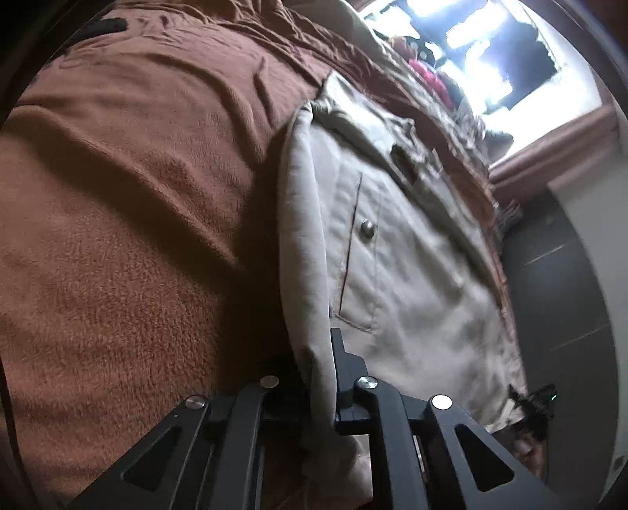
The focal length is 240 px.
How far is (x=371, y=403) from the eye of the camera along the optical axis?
0.225ft

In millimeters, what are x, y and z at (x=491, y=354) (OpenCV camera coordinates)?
(284, 133, 296)

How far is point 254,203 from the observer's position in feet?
0.459

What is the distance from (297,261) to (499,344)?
495 mm

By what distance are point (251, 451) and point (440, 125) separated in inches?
47.55

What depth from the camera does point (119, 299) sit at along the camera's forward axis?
7.3 centimetres

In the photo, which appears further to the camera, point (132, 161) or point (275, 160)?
point (275, 160)

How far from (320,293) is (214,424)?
0.208 ft

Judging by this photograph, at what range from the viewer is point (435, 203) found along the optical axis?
35.1cm

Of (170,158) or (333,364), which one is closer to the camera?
(333,364)

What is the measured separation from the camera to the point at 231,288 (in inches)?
4.35

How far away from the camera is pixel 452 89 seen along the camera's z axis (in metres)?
1.153

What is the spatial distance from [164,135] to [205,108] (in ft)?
0.170

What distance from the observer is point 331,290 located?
14.3 centimetres

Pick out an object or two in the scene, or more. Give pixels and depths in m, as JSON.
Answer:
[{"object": "bed", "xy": [137, 196], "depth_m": 0.091}, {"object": "beige jacket", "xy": [393, 255], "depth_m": 0.205}]

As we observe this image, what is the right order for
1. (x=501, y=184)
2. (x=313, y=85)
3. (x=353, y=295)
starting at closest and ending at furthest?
1. (x=353, y=295)
2. (x=313, y=85)
3. (x=501, y=184)

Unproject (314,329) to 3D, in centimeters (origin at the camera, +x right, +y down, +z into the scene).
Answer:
(0.0, 2.2, 8.9)

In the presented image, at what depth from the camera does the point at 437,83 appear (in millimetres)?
1129
